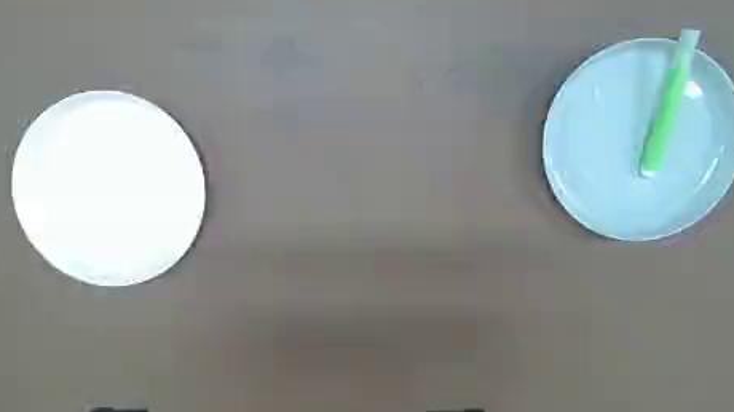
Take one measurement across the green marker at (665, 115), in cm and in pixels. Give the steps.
Physical span ≈ 13.4 cm
Opposite edges: (647, 175), (692, 29)
Apparent span = √((692 - 647)² + (175 - 29)²) = 153 px
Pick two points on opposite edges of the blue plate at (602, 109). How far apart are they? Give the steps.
Physical span ≈ 18.6 cm
Opposite edges: (643, 39), (643, 240)
Apparent span = 240 - 39 = 201 px
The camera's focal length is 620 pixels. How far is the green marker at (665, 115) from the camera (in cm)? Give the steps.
Depth = focal length · physical span / apparent span = 620 · 13.4 / 153 = 54.3 cm
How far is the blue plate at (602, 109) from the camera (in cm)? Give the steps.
Depth = focal length · physical span / apparent span = 620 · 18.6 / 201 = 57.4 cm
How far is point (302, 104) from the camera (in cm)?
58.1
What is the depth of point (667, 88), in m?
0.560
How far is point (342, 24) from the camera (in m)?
0.570
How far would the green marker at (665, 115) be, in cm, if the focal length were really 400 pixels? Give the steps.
Depth = focal length · physical span / apparent span = 400 · 13.4 / 153 = 35.0 cm
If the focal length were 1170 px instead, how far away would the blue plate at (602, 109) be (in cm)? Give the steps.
Depth = focal length · physical span / apparent span = 1170 · 18.6 / 201 = 108.3 cm
